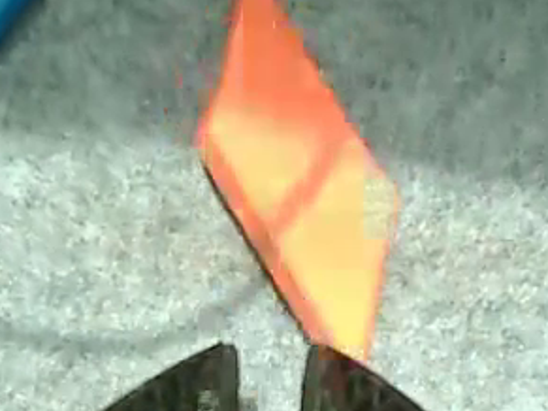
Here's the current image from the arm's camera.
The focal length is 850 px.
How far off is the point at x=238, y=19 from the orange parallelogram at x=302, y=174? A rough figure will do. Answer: 0.03 meters
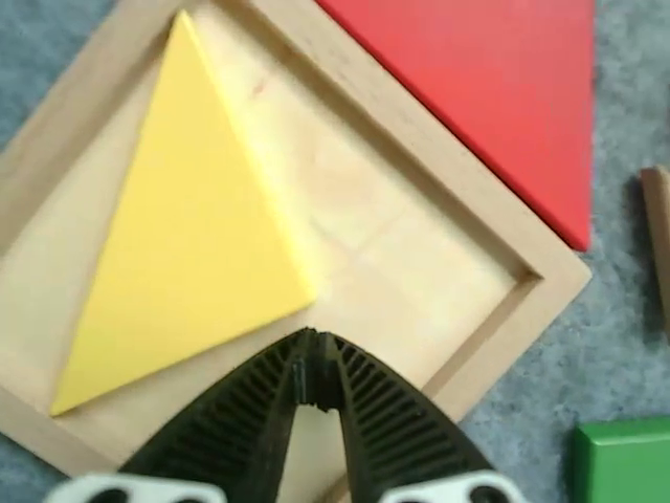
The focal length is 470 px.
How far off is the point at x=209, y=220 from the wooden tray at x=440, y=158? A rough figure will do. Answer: 0.06 meters
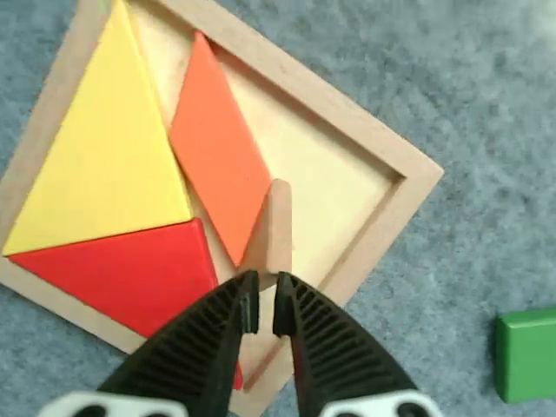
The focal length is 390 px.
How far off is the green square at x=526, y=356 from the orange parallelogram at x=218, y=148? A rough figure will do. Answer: 0.14 meters
